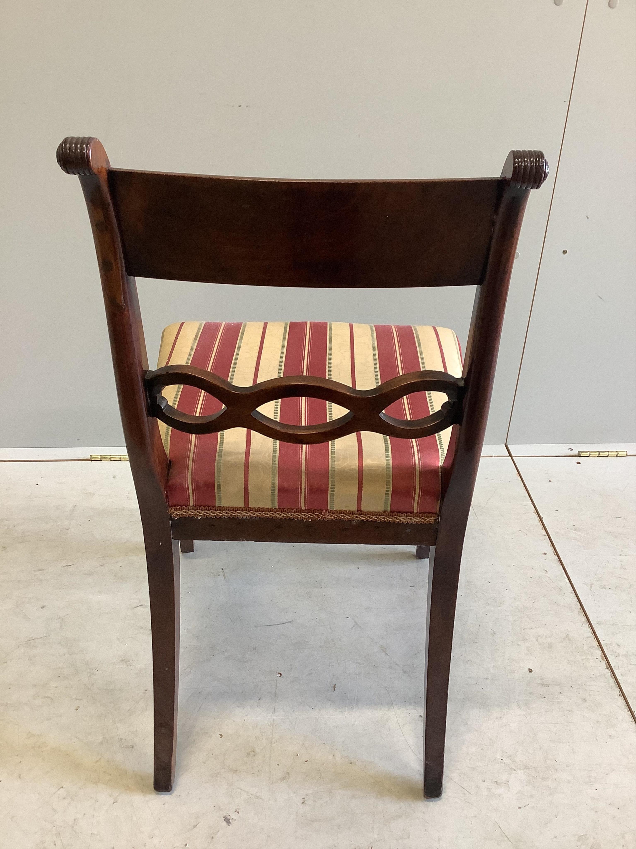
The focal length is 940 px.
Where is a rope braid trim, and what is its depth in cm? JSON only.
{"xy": [295, 514], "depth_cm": 126.3}
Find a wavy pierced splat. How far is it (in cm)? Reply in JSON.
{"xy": [306, 388], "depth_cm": 112.0}
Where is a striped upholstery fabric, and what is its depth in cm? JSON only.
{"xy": [311, 467], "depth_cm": 122.8}
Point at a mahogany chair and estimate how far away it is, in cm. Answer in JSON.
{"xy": [286, 387], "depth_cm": 111.7}
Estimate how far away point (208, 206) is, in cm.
98.0
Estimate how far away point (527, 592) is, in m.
1.766
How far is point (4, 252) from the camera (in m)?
1.889
